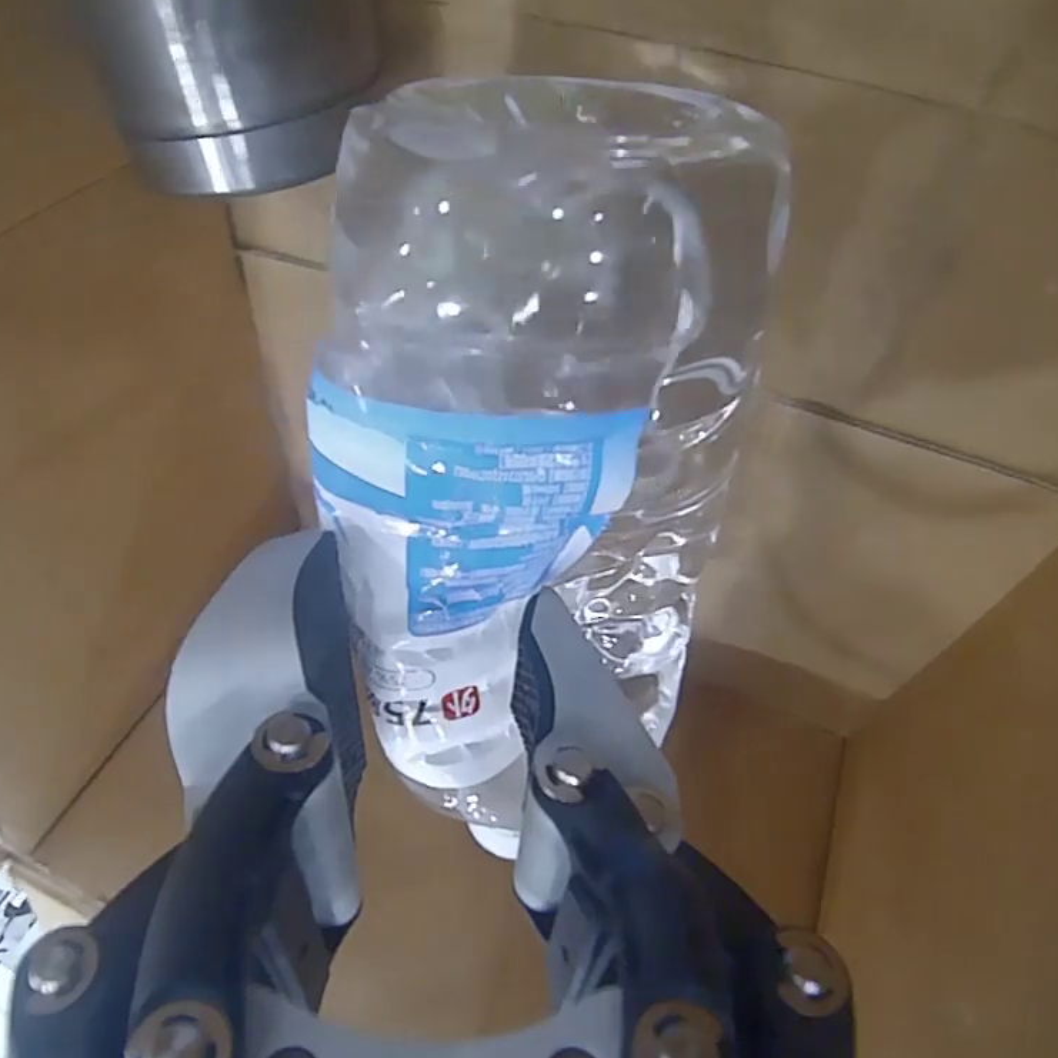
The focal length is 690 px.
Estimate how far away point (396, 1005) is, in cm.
18.8
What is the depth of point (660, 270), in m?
0.09
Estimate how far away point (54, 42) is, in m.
0.12
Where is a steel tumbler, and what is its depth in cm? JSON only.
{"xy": [223, 6], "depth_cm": 10.3}
